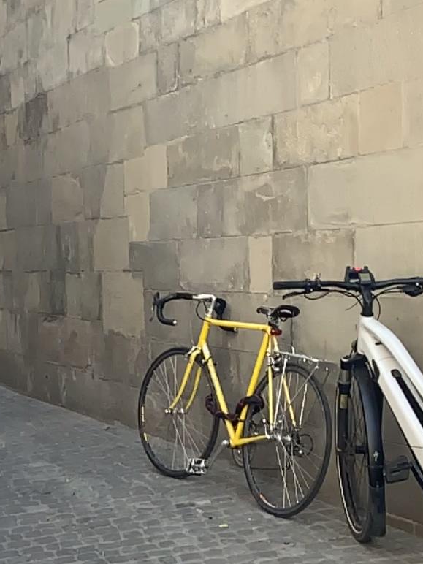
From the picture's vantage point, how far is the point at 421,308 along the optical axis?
4.60 meters

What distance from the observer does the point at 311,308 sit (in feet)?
16.3

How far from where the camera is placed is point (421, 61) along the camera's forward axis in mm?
4600

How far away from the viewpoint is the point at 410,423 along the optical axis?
4173mm
